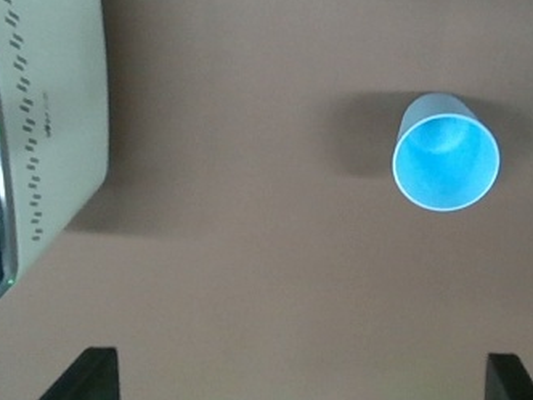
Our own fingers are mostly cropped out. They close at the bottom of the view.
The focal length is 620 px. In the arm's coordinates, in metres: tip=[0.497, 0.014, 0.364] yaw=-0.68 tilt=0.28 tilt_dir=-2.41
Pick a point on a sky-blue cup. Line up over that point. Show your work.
Sky-blue cup: at (445, 161)
Going straight down, the gripper lands at: (347, 66)
Error right in the image ≈ 0.080 m
Error up in the image ≈ -0.074 m
Image right, in the arm's axes = (cos(yaw), sin(yaw)) = (cos(-0.68), sin(-0.68)) = (0.778, -0.629)
Image up, in the arm's axes = (-sin(yaw), cos(yaw)) = (0.629, 0.778)
Move = error right · image right + error up · image up = 0.080 · (0.778, -0.629) + (-0.074) · (0.629, 0.778) = (0.016, -0.108) m
Target = tip + move = (0.497, 0.014) + (0.016, -0.108) = (0.513, -0.094) m
Distance to move = √(0.016² + (-0.108)²) = 0.109 m
Lined up already (within 0.02 m)? 0.109 ≥ 0.02, so no
